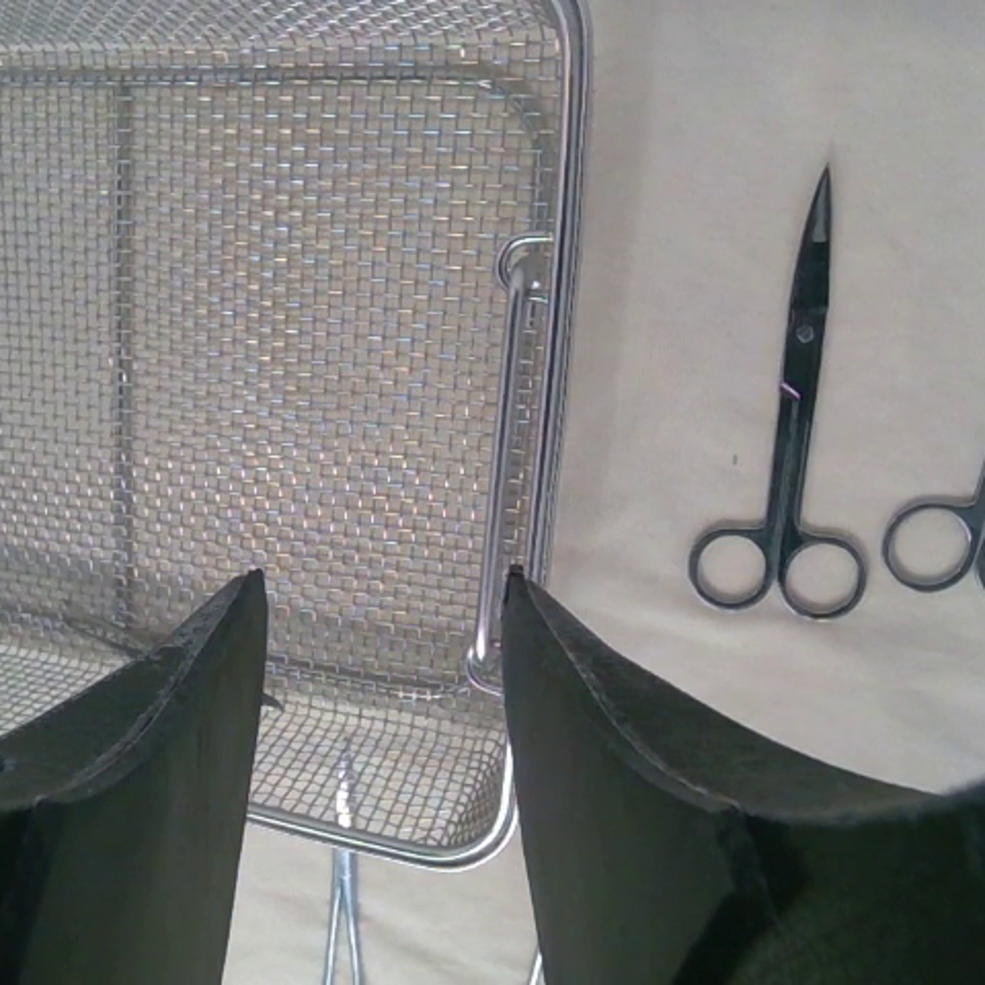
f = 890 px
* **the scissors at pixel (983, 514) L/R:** right
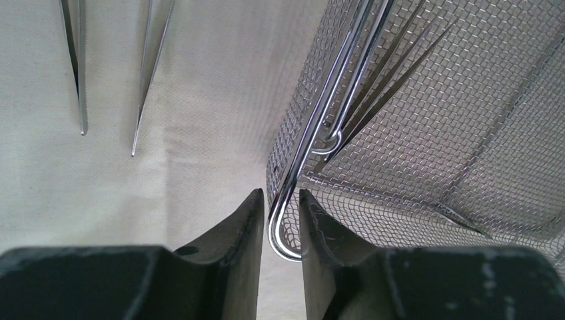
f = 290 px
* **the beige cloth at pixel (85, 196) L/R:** left
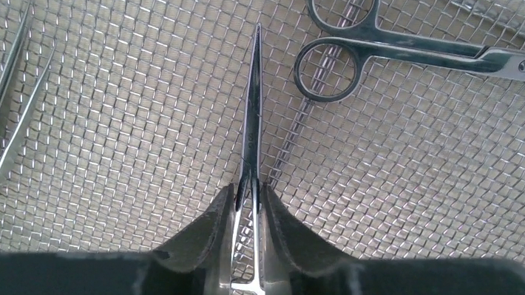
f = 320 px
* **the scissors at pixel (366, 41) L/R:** right
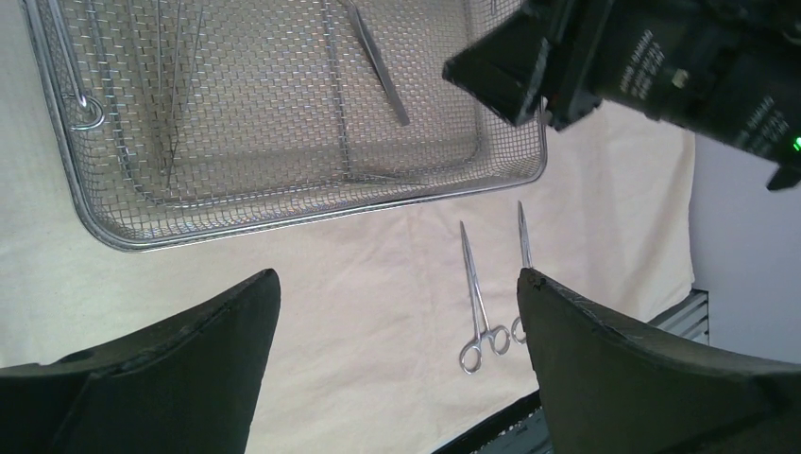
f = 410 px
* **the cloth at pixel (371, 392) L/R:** left
